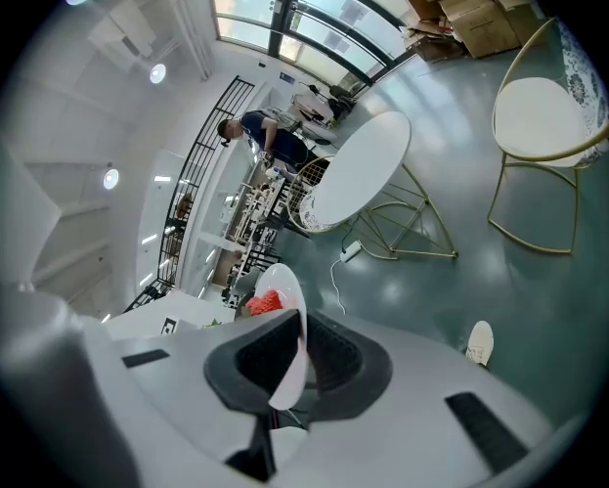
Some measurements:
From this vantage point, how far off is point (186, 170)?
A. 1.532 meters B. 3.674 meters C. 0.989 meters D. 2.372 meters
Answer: B. 3.674 meters
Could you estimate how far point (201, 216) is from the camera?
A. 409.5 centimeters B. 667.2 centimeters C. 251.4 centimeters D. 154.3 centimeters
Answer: A. 409.5 centimeters
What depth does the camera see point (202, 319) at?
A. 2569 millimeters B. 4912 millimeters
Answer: A. 2569 millimeters
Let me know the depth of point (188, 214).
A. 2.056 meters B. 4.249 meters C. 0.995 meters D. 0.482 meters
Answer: B. 4.249 meters
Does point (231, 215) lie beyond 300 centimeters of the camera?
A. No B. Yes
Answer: B. Yes
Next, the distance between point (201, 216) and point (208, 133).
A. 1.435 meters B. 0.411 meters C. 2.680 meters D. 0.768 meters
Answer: C. 2.680 meters
